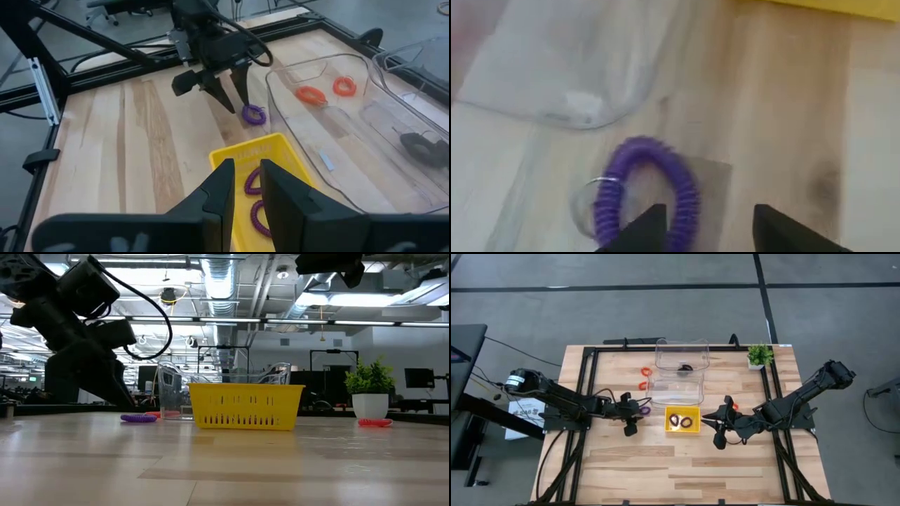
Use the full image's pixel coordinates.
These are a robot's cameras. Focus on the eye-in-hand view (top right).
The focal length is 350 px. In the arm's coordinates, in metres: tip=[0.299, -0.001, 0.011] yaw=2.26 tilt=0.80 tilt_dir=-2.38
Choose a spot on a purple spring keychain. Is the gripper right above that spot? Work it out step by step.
Purple spring keychain: at (648, 195)
Where the gripper would land: (713, 239)
Error right in the picture ≈ -0.024 m
Error up in the picture ≈ 0.018 m
Picture right, in the arm's axes = (cos(yaw), sin(yaw)) = (cos(2.26), sin(2.26)) = (-0.636, 0.772)
Picture up, in the arm's axes = (-sin(yaw), cos(yaw)) = (-0.772, -0.636)
Move = error right × picture right + error up × picture up = -0.024 × (-0.636, 0.772) + 0.018 × (-0.772, -0.636) = (0.001, -0.030) m
New position = tip + move = (0.299, -0.001) + (0.001, -0.030) = (0.300, -0.031) m
Distance to move = √(0.001² + (-0.030)²) = 0.030 m
Lined up (within 0.02 m)? 0.030 ≥ 0.02, so no
